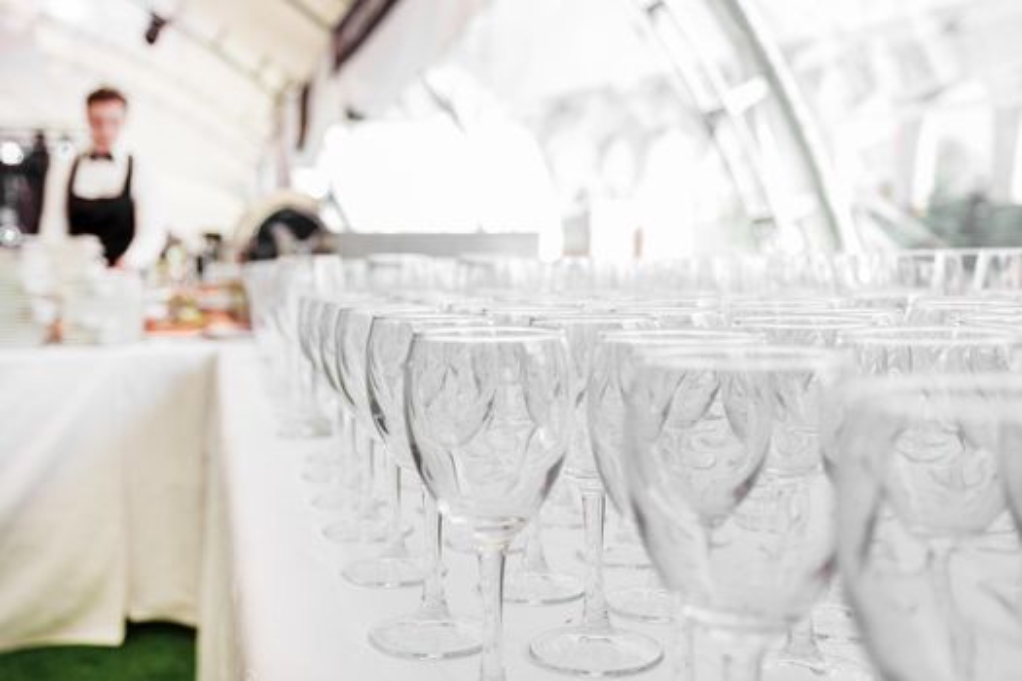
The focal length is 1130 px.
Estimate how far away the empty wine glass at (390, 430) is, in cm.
96.5
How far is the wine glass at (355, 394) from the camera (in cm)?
114.6
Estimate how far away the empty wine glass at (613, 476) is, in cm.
63.3
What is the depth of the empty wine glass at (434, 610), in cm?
79.3
